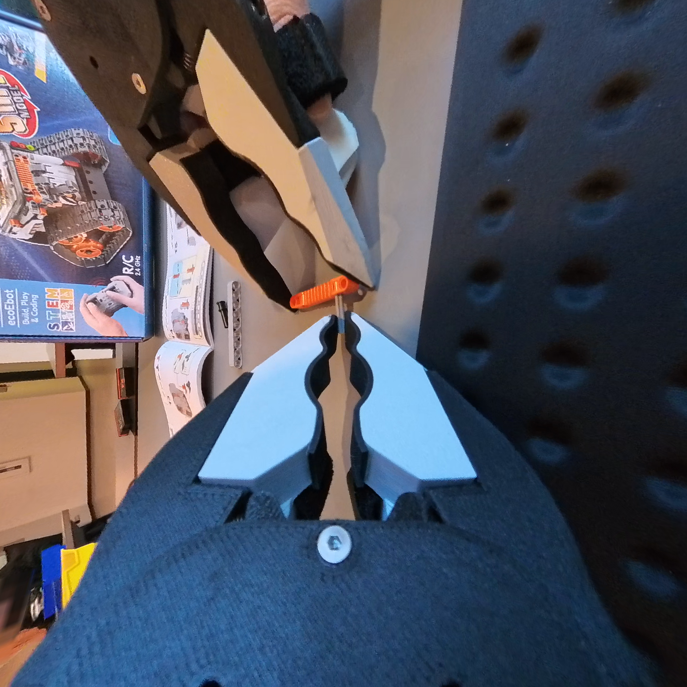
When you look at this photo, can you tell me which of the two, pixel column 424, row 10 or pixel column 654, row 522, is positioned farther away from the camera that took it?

Pixel column 424, row 10

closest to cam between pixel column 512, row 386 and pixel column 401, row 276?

Pixel column 512, row 386

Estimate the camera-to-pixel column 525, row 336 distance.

8.4 cm

